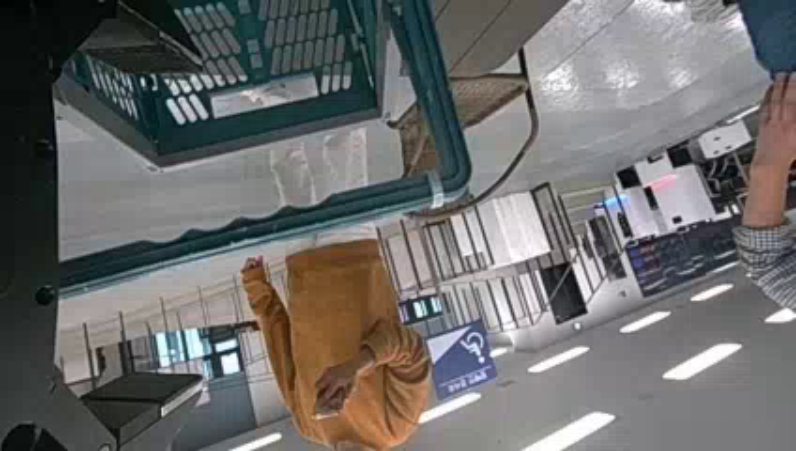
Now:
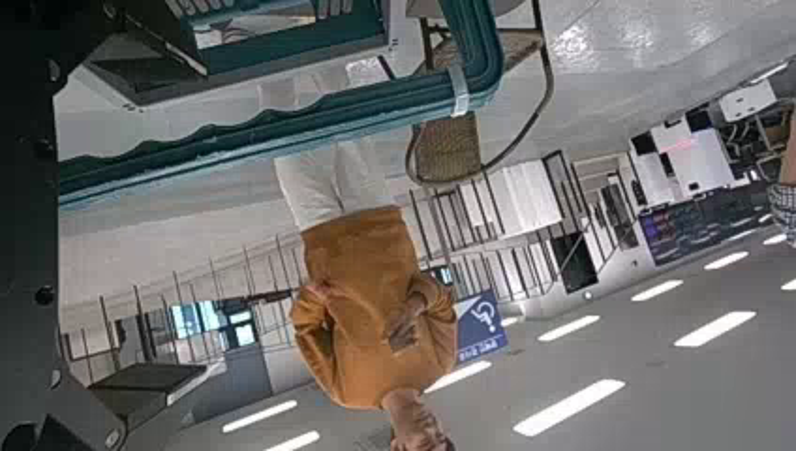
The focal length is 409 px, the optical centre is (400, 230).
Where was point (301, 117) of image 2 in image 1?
[313, 211]
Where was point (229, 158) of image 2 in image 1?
[256, 242]
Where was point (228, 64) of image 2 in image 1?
[242, 131]
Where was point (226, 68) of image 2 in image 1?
[240, 135]
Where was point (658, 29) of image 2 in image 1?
[637, 72]
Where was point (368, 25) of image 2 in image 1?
[365, 100]
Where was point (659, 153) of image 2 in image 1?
[643, 186]
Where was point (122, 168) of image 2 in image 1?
[172, 250]
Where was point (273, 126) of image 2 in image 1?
[291, 219]
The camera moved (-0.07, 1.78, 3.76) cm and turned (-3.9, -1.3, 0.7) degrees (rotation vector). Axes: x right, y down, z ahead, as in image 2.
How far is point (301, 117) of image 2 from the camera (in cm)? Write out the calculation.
In image 1: (313, 211)
Lens distortion: small
Corrected for the turn = (313, 211) rotated by (3.9, 1.3, -0.7) degrees = (322, 184)
Shift in y = 184 − 117 = 67 px
Pixels from centre = 184 − 230 = -46 px
Depth = (focal length × move down − pixels from centre × move ahead) / shift = (409 × 1.78 − (-46) × 3.76) / 67 = (728.02 − (-172.96)) / 67 = 900.98 / 67 = 13.4 cm
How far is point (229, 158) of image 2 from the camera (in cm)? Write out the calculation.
In image 1: (256, 242)
Lens distortion: small
Corrected for the turn = (256, 242) rotated by (3.9, 1.3, -0.7) degrees = (266, 216)
Shift in y = 216 − 158 = 58 px
Pixels from centre = 216 − 230 = -14 px
Depth = (focal length × move down − pixels from centre × move ahead) / shift = (409 × 1.78 − (-14) × 3.76) / 58 = (728.02 − (-52.64)) / 58 = 780.66 / 58 = 13.5 cm
